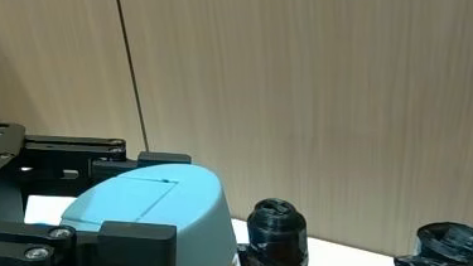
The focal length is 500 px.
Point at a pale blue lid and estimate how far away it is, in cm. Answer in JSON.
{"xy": [172, 194], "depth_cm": 15.7}
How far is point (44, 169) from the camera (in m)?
0.182
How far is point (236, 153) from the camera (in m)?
0.585
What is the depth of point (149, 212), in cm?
15.0
